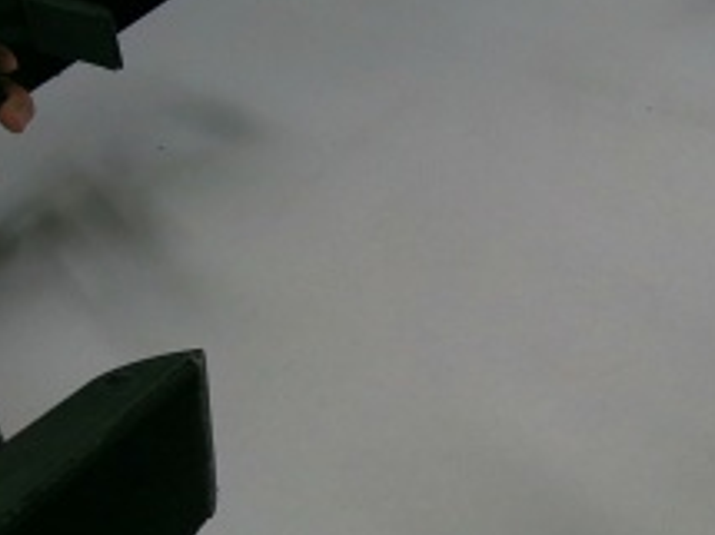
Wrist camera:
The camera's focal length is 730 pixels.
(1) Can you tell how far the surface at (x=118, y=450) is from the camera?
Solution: Approx. 75 millimetres.
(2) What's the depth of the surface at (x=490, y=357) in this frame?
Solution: Approx. 223 millimetres.
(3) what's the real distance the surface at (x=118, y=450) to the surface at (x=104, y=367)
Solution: Approx. 247 millimetres.
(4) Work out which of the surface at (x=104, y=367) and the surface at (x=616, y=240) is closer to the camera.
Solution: The surface at (x=616, y=240).
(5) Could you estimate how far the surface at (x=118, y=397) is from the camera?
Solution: Approx. 82 millimetres.
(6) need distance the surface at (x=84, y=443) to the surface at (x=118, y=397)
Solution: Approx. 10 millimetres.
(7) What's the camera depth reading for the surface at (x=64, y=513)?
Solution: Approx. 67 millimetres.
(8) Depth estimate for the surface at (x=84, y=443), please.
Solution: Approx. 73 millimetres.
